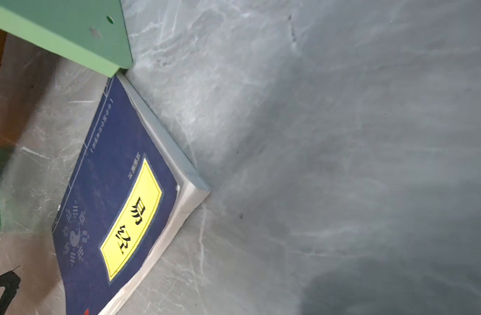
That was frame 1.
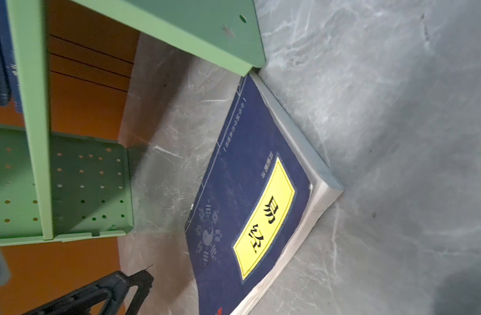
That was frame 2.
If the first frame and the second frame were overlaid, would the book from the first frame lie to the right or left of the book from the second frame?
left
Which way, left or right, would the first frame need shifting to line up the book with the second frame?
right
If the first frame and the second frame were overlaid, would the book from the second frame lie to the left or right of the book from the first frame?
right
